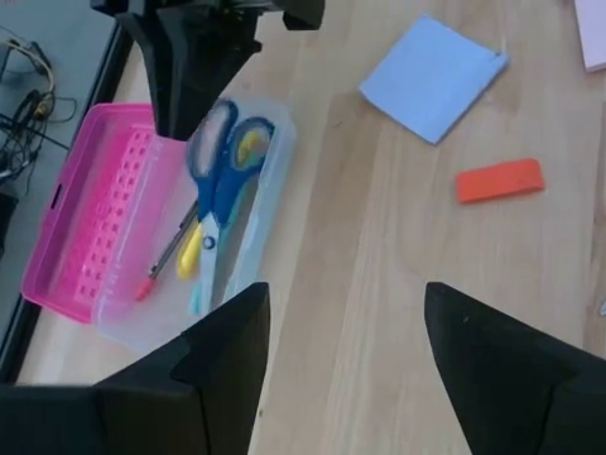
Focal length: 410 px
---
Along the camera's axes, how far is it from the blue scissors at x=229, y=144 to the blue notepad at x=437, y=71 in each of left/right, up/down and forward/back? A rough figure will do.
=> right: 16 centimetres, up: 4 centimetres, back: 4 centimetres
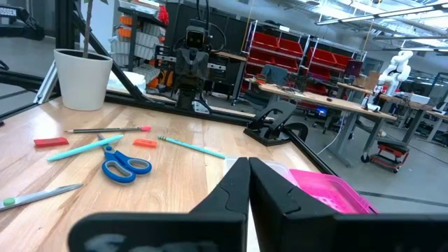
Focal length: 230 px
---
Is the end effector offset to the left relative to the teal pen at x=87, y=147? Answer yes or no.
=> no
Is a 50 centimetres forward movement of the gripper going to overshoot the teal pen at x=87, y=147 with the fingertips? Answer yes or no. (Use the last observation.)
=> yes
